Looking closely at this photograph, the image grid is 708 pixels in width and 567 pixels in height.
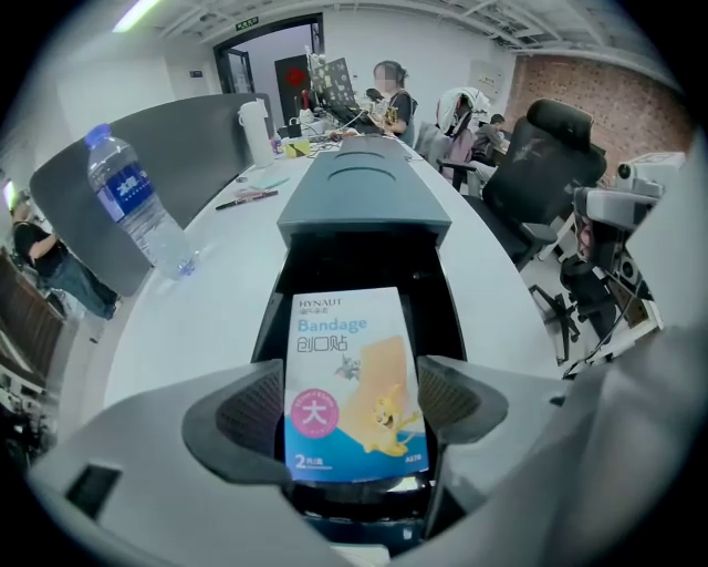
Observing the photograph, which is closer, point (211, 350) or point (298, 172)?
point (211, 350)

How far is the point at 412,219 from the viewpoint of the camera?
4.97 inches

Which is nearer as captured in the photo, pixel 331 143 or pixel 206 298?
pixel 206 298

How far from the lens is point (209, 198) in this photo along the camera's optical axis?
302mm

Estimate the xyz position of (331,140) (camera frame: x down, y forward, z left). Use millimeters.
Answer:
(-640, 610, 98)

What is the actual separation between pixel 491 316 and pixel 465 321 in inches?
1.45

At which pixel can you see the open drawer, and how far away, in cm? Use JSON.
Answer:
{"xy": [443, 298], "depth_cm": 11.2}

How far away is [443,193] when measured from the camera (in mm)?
297

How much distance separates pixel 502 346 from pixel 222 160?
2.144 ft

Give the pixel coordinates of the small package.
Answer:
(352, 377)

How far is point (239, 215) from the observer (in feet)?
0.87

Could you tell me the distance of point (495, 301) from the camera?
154 millimetres

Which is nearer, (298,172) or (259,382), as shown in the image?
(259,382)

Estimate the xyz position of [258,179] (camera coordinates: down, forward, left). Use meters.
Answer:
(-0.271, 0.363, 0.250)

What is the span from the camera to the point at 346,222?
0.421ft

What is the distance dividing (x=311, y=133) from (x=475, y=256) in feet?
2.97

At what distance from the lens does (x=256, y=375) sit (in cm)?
5.8

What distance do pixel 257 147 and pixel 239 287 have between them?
49.3 centimetres

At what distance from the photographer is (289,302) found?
12.7cm
